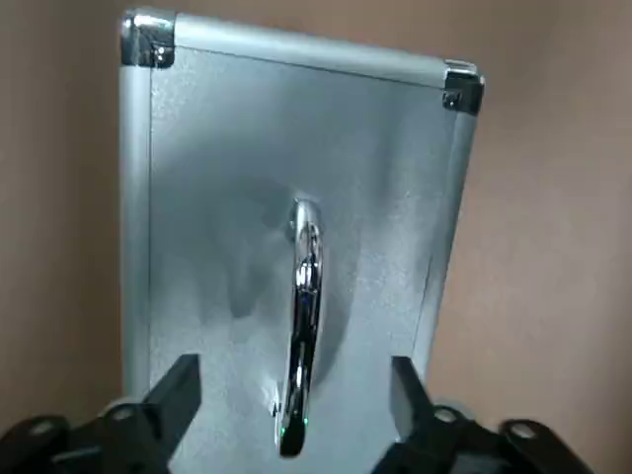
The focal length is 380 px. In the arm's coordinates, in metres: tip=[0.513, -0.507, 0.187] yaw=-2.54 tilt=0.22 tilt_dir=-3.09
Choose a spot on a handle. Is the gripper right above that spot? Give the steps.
Handle: pixel (306, 216)
Spot straight below the gripper: (297, 366)
Error right in the picture ≈ 0.007 m
Error up in the picture ≈ 0.060 m
Picture right, in the arm's axes = (cos(yaw), sin(yaw)) = (cos(-2.54), sin(-2.54)) = (-0.824, -0.566)
Picture up, in the arm's axes = (-sin(yaw), cos(yaw)) = (0.566, -0.824)
Move = error right × picture right + error up × picture up = 0.007 × (-0.824, -0.566) + 0.060 × (0.566, -0.824) = (0.028, -0.053) m
New position = tip + move = (0.513, -0.507) + (0.028, -0.053) = (0.541, -0.560) m
Distance to move = √(0.028² + (-0.053)²) = 0.060 m
Lined up (within 0.02 m)? 0.060 ≥ 0.02, so no
